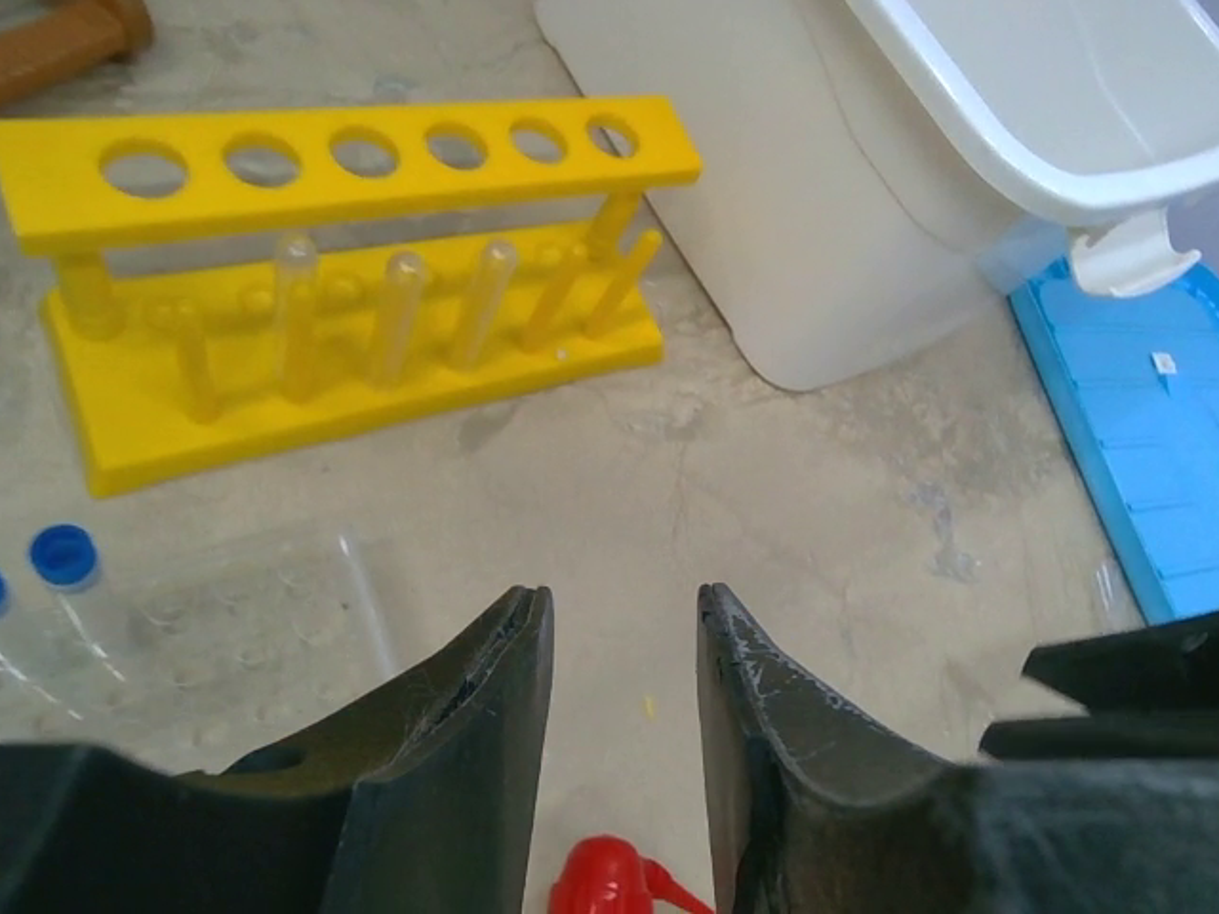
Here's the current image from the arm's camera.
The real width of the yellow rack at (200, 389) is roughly 4 in.
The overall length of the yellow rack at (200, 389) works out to 10 in.
